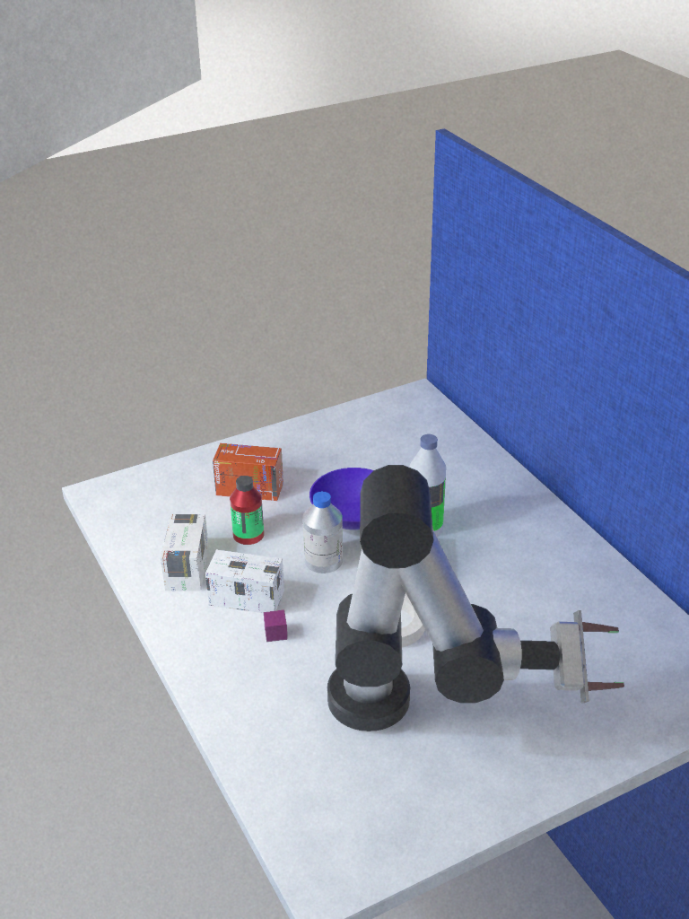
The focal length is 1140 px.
Prompt: Distance of the bottle @ (323, 535) from the lens, in meters? A rough figure will do. Return JSON.
Response: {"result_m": 2.0}

Prompt: what's the real distance the spot at pixel (101, 590) to the box @ (245, 582)
Use meters. A rough figure will do. Return JSON.
Response: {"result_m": 1.6}

Prompt: What distance separates the box @ (245, 582) from the camera, in meters? A rough figure will do. Return JSON.
Response: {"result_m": 1.9}

Prompt: Measure how much further back the spot at pixel (156, 506) is relative to the cube @ (275, 625). Use meters. A rough figure will do. Return JSON.
Response: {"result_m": 0.3}

Prompt: What's the distance from my viewpoint to the spot at pixel (266, 621), in meters? A rough figure will do. Return JSON.
Response: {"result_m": 1.9}

Prompt: Looking at this photo, what's the depth of the spot at pixel (583, 418), in meters? A rough figure will do. Return JSON.
Response: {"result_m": 2.0}

Prompt: What distance is the spot at pixel (101, 590) from the camera at, in meters? A rough figure will do. Return JSON.
Response: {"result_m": 3.3}

Prompt: Figure out the depth difference between the spot at pixel (276, 573) and the closer spot at pixel (464, 622)
Use meters. A rough figure will do. Return JSON.
Response: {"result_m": 0.3}

